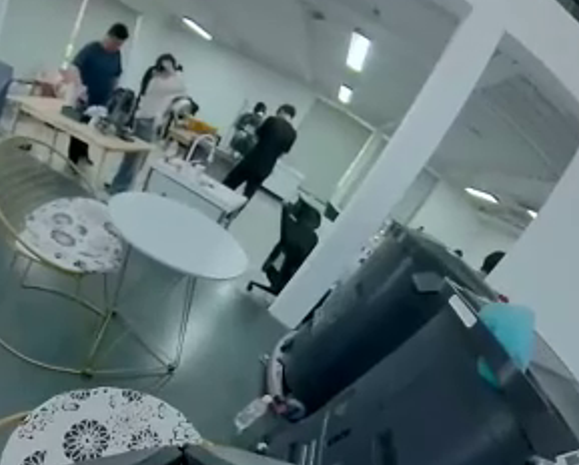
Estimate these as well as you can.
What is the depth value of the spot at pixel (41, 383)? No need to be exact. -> About 2 ft
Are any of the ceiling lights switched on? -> Yes, several are lit.
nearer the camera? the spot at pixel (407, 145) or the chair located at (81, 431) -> The chair located at (81, 431)
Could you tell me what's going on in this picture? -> It's a tilted view of a bright office or workshop where several people stand near tables and counters, with a round white table, patterned seats and large dark bins closer to the camera.
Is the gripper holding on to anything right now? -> Nothing that can be seen.
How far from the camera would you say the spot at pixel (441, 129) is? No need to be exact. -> About 6 ft
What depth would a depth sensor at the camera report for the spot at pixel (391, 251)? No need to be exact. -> About 4 ft
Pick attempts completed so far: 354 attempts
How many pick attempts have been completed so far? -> 354 attempts
